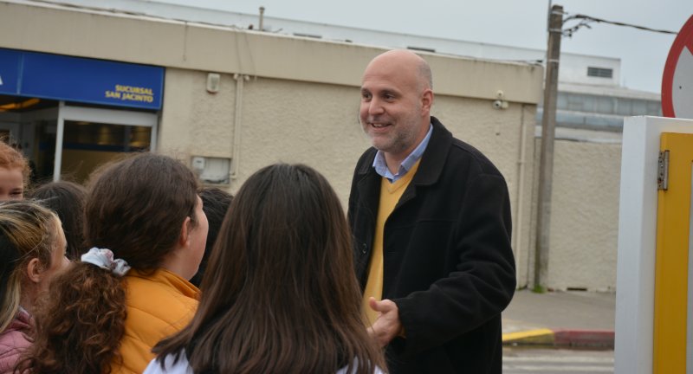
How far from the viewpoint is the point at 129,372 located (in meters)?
2.02

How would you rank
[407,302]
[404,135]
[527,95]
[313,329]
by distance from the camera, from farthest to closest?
[527,95]
[404,135]
[407,302]
[313,329]

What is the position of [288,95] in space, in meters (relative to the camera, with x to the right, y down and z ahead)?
(-0.94, -1.47, 12.84)

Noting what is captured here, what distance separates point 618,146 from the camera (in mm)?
14383

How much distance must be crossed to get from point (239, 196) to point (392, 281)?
1276 millimetres

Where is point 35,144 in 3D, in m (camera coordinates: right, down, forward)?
(-5.01, -0.69, 12.79)

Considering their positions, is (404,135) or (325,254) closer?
(325,254)

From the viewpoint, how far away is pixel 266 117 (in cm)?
1273

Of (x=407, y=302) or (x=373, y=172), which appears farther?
(x=373, y=172)

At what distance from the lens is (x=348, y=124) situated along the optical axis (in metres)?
13.1

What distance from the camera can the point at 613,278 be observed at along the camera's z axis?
570 inches

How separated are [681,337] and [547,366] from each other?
6302mm

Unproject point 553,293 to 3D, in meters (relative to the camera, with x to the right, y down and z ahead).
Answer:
(3.61, 1.86, 13.92)

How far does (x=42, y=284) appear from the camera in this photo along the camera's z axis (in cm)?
268

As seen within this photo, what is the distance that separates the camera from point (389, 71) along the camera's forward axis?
307 cm

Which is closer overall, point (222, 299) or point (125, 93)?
point (222, 299)

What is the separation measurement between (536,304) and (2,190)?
10.2 metres

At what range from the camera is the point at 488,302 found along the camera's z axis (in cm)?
272

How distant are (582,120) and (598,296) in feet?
28.9

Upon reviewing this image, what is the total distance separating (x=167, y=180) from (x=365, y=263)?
1085 mm

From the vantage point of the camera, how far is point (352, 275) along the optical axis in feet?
6.00

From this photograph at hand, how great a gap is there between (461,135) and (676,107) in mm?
10051

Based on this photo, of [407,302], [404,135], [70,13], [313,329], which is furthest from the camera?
[70,13]
